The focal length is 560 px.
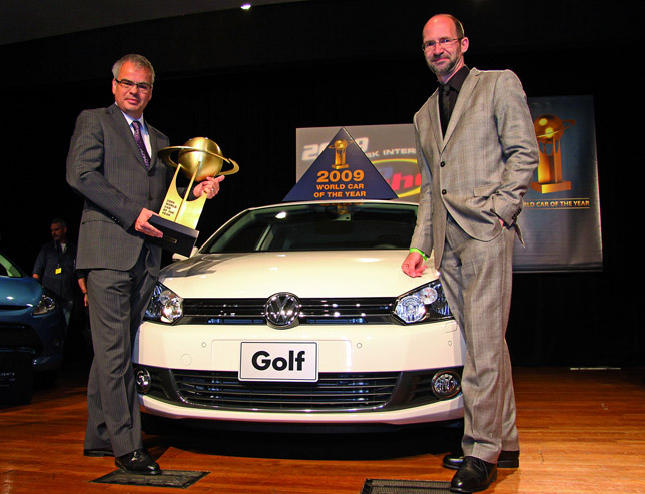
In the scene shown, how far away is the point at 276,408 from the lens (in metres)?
1.75

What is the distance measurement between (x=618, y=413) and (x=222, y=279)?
228 cm

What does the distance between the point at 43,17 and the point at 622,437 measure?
595 centimetres

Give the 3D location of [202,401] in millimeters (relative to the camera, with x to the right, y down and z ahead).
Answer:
(-389, 501, 1812)

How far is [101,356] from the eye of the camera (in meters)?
1.85

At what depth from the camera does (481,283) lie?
1.66 metres

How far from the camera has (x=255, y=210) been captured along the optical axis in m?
2.84

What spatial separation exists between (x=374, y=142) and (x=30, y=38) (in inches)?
152

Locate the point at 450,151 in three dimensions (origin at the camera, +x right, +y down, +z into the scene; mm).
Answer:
(403, -301, 1764)

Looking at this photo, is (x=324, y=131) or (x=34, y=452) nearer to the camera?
(x=34, y=452)

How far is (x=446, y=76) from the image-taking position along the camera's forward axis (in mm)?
1822

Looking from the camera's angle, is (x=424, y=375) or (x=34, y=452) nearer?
(x=424, y=375)

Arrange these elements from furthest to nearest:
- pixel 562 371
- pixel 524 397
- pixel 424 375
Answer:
1. pixel 562 371
2. pixel 524 397
3. pixel 424 375

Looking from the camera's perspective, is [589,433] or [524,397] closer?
[589,433]

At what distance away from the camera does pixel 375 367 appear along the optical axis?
1700 mm

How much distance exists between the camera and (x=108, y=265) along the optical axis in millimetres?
1863

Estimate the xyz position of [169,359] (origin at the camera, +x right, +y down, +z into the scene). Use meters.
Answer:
(-0.50, 0.37, 1.83)

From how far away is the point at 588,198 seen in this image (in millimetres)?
5195

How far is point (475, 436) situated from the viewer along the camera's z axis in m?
1.65

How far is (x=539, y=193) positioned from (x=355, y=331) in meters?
4.08

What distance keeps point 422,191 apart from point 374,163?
341 cm

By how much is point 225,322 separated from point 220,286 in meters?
0.14

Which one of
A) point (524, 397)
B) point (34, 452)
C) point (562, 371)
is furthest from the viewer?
point (562, 371)
